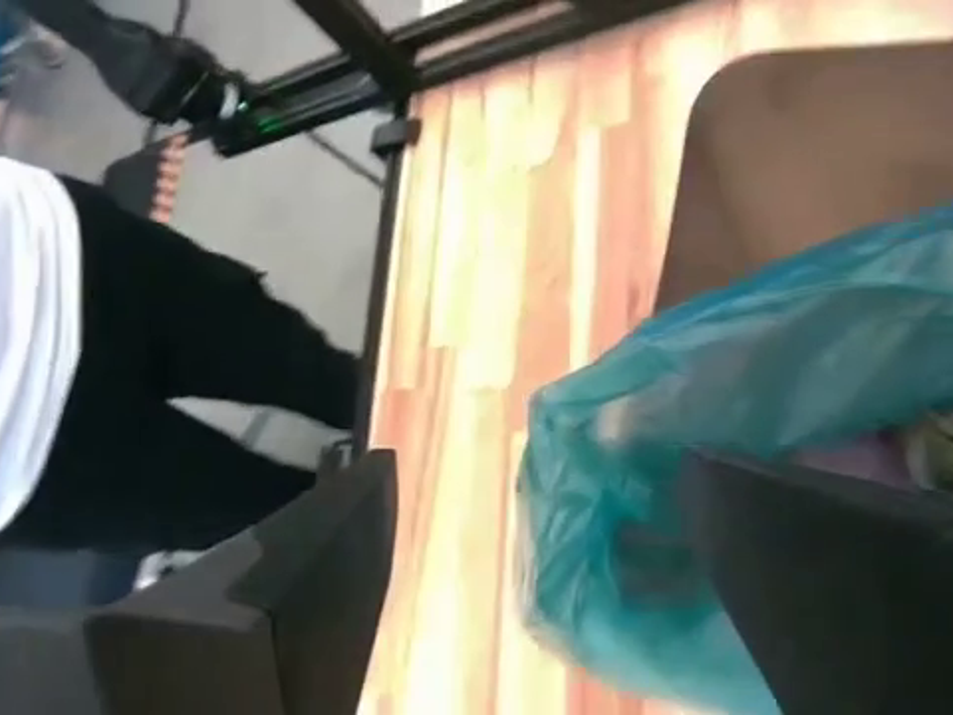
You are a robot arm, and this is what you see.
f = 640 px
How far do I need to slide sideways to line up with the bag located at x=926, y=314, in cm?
Right by 9.7 centimetres
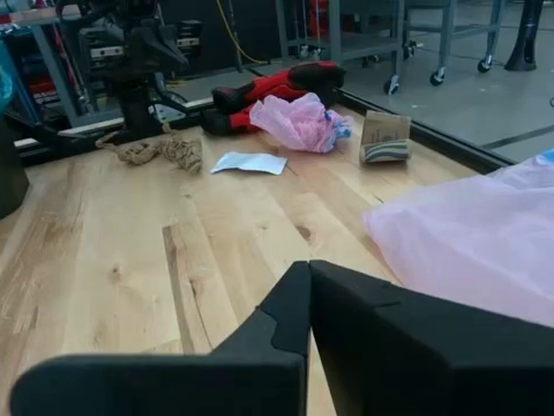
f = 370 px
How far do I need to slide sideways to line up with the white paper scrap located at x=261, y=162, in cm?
Left by 2.6 centimetres
